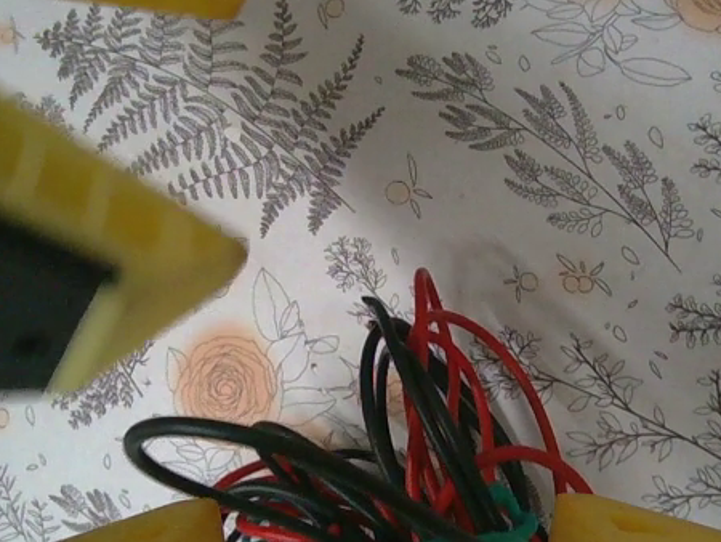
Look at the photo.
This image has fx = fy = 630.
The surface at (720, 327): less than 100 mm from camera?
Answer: no
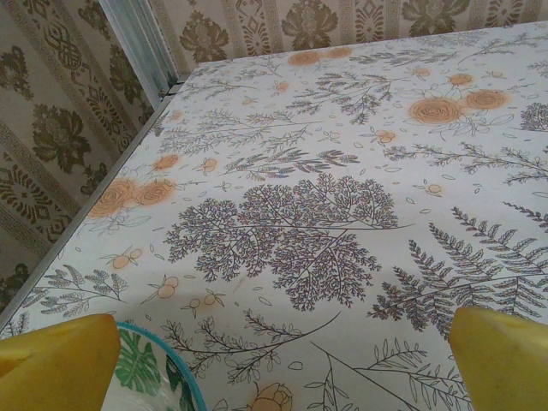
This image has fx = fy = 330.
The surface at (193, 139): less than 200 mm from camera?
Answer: no
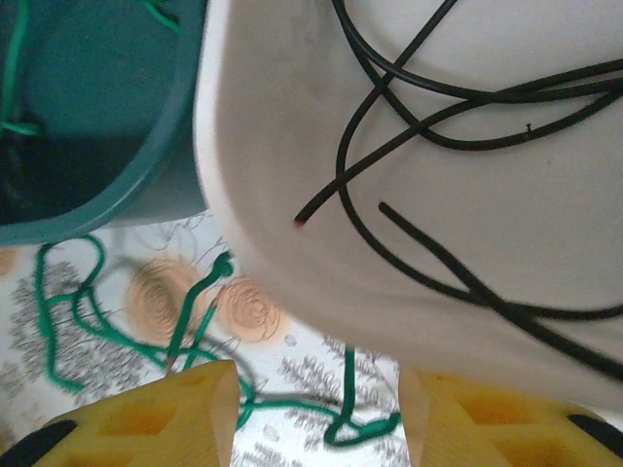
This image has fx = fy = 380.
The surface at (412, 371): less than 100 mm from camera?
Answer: yes
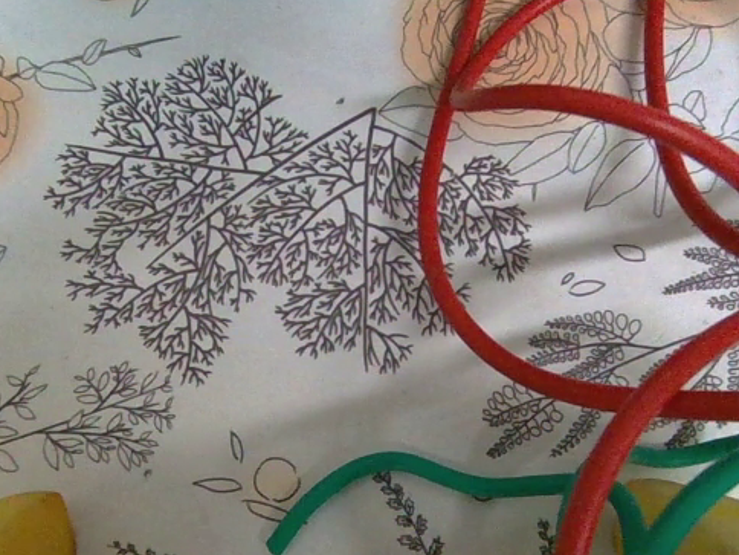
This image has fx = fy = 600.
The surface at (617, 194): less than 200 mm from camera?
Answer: yes
